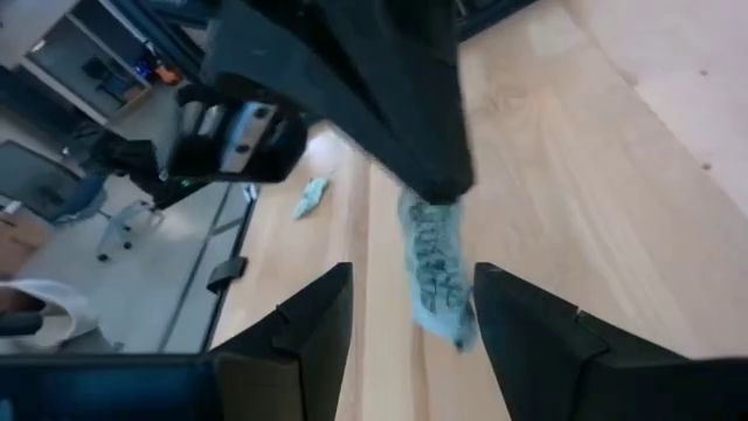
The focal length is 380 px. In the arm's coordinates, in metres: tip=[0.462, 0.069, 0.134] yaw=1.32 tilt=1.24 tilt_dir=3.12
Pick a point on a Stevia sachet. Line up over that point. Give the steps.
Stevia sachet: pixel (434, 260)
Where the gripper would land: (411, 276)
Offset right in the image ≈ 0.009 m
Offset up in the image ≈ -0.001 m
Image right, in the arm's axes = (cos(yaw), sin(yaw)) = (cos(1.32), sin(1.32)) = (0.248, 0.969)
Image up, in the arm's axes = (-sin(yaw), cos(yaw)) = (-0.969, 0.248)
Move = offset right × image right + offset up × image up = 0.009 × (0.248, 0.969) + (-0.001) × (-0.969, 0.248) = (0.003, 0.008) m
New position = tip + move = (0.462, 0.069) + (0.003, 0.008) = (0.465, 0.077) m
Distance to move = √(0.003² + 0.008²) = 0.009 m
Lined up to begin with (within 0.02 m)? 0.009 < 0.02, so yes
